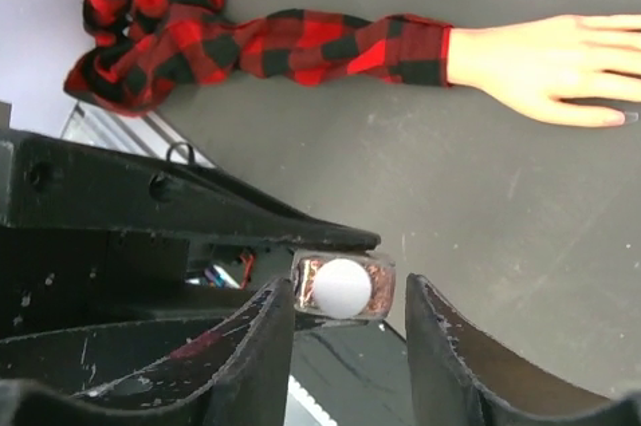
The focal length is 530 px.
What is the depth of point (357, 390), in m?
0.519
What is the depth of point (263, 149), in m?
0.572
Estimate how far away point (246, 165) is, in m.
0.582
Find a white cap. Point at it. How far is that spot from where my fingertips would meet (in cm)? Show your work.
Where the fingertips would meet: at (350, 283), depth: about 14.9 cm
White cap: at (341, 284), depth: about 16.8 cm
Ahead = object depth - fingertip depth = 16.8 - 14.9 = 1.9 cm
Right of the fingertips: about -0.3 cm
Down from the fingertips: about 0.3 cm
Total distance = sqrt(ahead^2 + right^2 + down^2) = sqrt(1.9^2 + (-0.3)^2 + 0.3^2) = 1.9 cm
